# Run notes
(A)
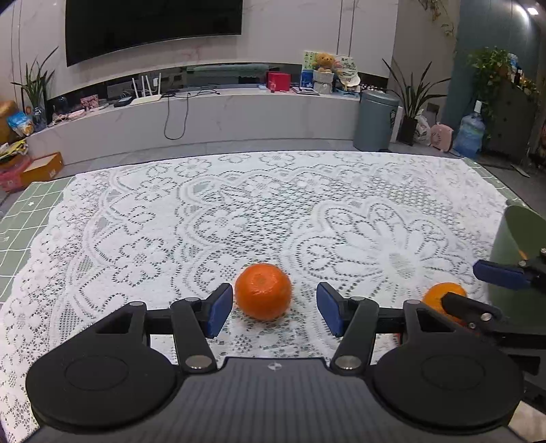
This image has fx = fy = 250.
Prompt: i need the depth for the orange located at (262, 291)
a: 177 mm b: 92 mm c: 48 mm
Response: a

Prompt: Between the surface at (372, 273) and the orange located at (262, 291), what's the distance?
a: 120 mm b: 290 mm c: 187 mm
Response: a

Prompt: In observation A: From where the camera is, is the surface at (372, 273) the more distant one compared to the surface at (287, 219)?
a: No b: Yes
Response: a

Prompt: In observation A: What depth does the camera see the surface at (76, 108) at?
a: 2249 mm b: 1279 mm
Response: b

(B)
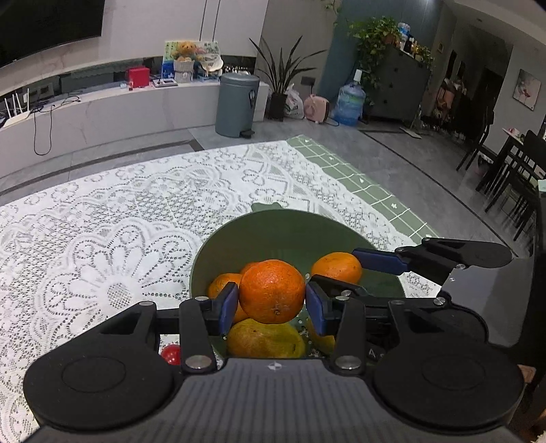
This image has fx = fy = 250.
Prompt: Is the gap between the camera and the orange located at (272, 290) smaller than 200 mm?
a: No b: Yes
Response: b

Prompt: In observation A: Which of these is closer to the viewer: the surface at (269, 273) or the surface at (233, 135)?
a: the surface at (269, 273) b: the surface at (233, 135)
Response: a

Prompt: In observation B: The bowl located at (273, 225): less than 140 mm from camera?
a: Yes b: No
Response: b

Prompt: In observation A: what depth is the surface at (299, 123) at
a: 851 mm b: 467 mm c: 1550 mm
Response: c

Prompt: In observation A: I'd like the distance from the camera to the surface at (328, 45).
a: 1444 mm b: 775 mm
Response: a

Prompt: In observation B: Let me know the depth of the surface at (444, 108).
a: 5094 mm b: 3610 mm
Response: b

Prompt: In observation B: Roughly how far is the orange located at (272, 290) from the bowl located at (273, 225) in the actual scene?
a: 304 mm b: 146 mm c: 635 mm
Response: b

